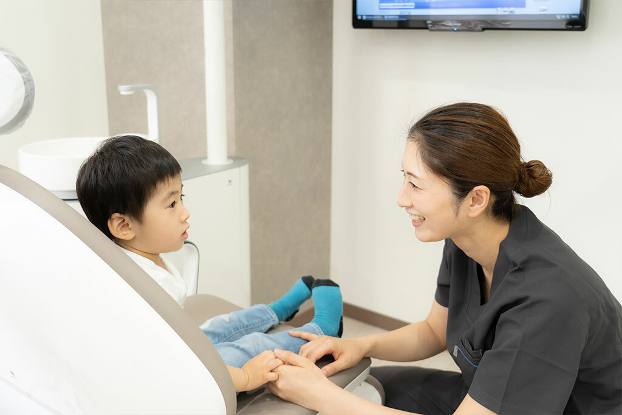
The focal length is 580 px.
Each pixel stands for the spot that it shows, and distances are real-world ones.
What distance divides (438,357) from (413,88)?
113cm

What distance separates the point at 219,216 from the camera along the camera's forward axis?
6.51ft

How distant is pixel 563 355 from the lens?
1.05 meters

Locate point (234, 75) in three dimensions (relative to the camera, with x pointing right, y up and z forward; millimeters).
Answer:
(-276, 478, 2119)

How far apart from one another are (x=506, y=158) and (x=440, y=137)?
0.14 meters

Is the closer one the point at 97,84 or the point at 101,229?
the point at 101,229

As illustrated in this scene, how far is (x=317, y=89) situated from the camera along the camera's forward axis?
2.50 meters

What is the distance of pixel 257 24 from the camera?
2.17m

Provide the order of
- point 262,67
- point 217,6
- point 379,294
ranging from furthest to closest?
point 379,294 → point 262,67 → point 217,6

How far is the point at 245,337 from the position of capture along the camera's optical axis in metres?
1.31

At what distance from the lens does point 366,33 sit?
2416 millimetres

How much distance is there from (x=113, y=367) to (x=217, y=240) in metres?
1.14

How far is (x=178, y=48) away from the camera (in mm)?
2252

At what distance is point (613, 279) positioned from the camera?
204 centimetres

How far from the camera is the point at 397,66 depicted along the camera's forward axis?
236 cm

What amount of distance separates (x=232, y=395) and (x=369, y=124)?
1.76m

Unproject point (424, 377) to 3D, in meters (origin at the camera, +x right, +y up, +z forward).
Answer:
(0.31, -0.45, 1.57)

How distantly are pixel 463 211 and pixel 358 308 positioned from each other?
163 centimetres

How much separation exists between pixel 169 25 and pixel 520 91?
1.34 meters

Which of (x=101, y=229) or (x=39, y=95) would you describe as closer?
(x=101, y=229)

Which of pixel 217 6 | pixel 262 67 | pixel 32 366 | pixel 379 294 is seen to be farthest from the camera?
pixel 379 294

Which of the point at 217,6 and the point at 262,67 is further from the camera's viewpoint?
the point at 262,67

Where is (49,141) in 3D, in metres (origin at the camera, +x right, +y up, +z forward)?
(-0.73, 0.19, 1.64)
